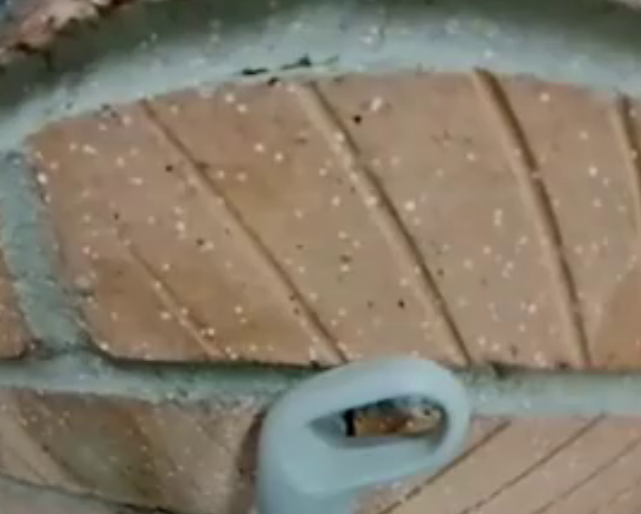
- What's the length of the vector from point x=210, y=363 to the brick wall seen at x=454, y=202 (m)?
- 0.049 metres
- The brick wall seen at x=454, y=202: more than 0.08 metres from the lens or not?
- Nope
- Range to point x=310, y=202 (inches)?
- 2.0 inches
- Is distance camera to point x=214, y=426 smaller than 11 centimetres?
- Yep
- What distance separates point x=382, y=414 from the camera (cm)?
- 6.7 centimetres
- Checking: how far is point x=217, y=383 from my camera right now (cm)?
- 6.3 centimetres
